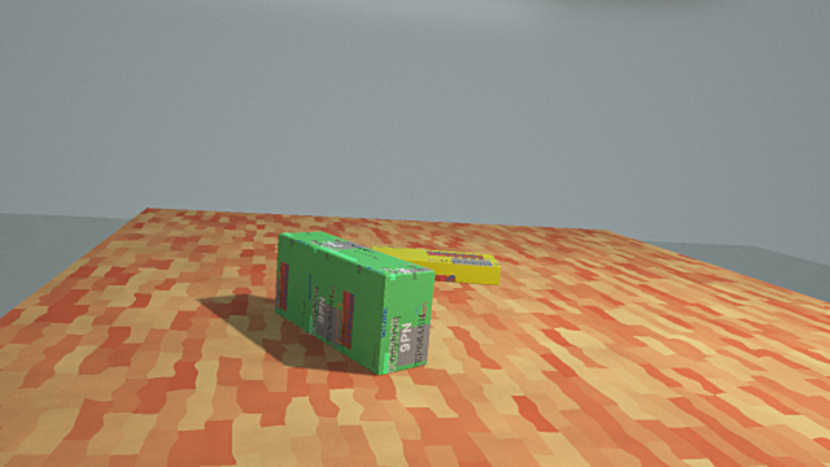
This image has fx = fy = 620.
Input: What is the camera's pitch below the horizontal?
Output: around 9°
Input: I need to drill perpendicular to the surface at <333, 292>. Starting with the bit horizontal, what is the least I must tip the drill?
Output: around 0°
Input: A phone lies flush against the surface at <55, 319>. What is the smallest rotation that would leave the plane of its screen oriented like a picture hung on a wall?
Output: around 90°
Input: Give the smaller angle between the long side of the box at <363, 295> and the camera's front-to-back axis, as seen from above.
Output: around 39°
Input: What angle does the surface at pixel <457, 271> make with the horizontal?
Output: around 90°
